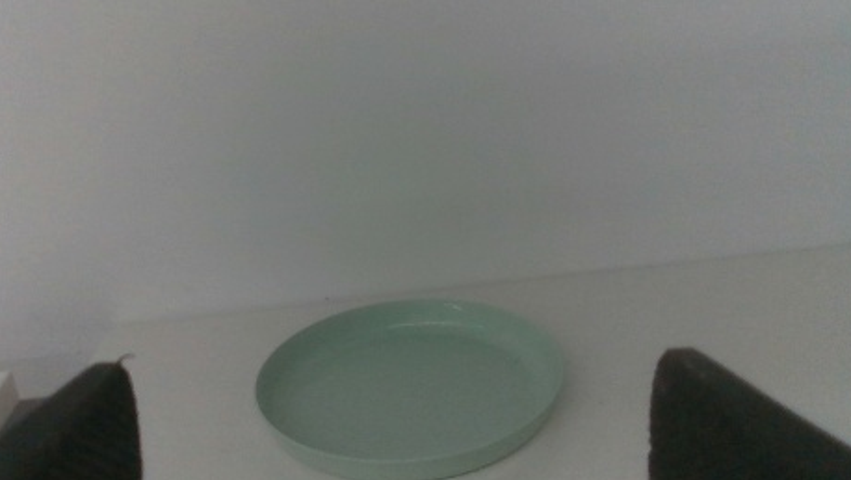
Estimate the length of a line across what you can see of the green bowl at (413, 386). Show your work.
True size ≈ 18.8 cm
Edges: (255, 391), (560, 391)
Size in pixels = 560 - 255 = 305 px
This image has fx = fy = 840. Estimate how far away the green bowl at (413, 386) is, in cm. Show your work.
Depth = focal length × true size / size in pixels = 840 × 18.8 / 305 = 51.8 cm
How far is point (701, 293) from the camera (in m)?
0.62
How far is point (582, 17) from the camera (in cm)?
61.2
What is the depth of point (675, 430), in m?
0.11
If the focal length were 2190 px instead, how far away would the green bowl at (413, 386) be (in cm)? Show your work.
Depth = focal length × true size / size in pixels = 2190 × 18.8 / 305 = 135.0 cm
